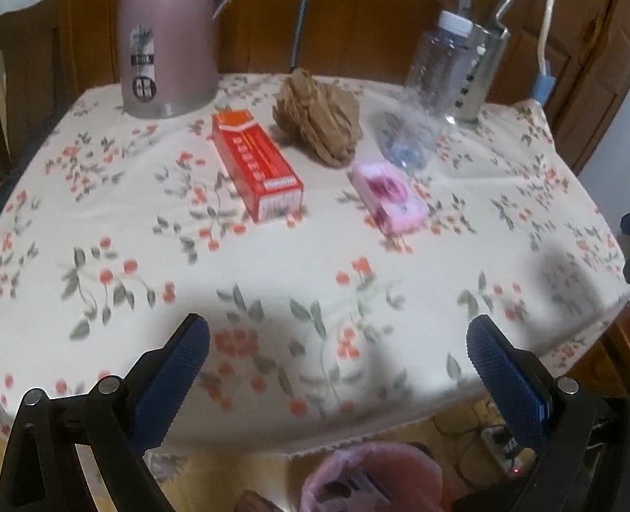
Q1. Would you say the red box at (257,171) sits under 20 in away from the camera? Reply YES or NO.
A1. YES

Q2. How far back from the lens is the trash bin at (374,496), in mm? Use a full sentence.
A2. The camera is separated from the trash bin at (374,496) by 655 mm.

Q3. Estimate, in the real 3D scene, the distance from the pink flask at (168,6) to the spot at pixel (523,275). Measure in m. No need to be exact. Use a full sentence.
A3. From the pink flask at (168,6) to the spot at pixel (523,275) it is 0.47 m.

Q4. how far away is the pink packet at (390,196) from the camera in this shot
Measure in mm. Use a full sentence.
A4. The estimated depth of the pink packet at (390,196) from the camera is 271 mm.

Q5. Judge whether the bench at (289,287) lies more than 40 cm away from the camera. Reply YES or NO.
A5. NO

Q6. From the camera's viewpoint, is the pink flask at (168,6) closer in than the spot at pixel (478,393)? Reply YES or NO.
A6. NO

